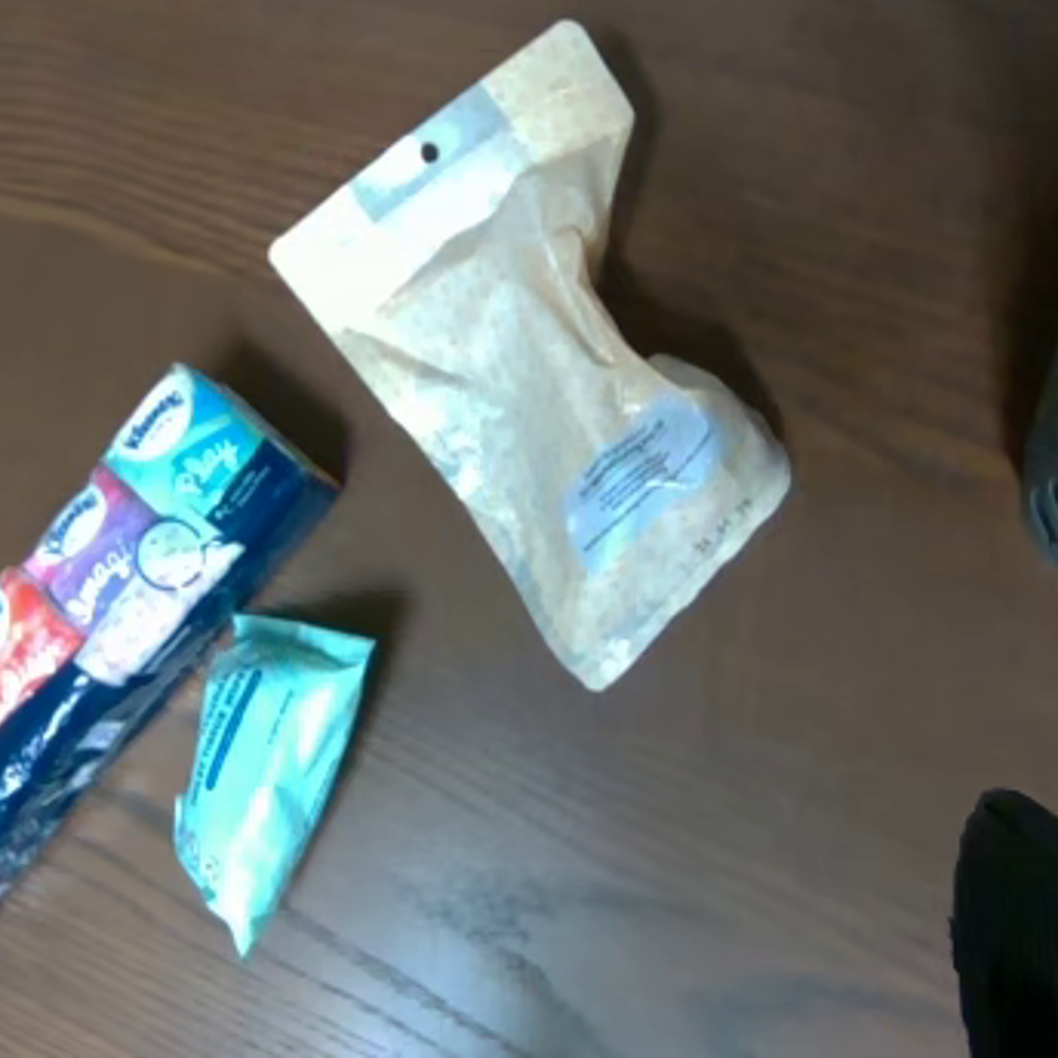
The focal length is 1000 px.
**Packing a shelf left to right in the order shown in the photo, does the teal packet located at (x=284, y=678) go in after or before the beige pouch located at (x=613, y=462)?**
Before

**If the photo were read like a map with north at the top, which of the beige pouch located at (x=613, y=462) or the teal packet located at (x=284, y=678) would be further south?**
The teal packet

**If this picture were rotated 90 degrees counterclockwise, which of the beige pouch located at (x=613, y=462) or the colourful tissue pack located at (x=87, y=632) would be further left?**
The beige pouch

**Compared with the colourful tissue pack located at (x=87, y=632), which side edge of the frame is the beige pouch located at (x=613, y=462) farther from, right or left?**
Left

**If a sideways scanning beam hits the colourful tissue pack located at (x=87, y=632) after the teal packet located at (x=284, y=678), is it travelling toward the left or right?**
Left

